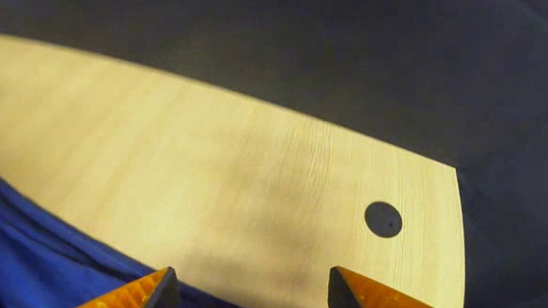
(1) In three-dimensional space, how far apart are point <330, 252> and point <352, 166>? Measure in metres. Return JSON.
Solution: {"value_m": 0.145}
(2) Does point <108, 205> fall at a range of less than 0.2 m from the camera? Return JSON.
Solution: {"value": false}
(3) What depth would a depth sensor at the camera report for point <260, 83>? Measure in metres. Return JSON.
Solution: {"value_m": 0.410}
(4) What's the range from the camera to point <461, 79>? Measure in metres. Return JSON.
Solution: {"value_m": 0.296}
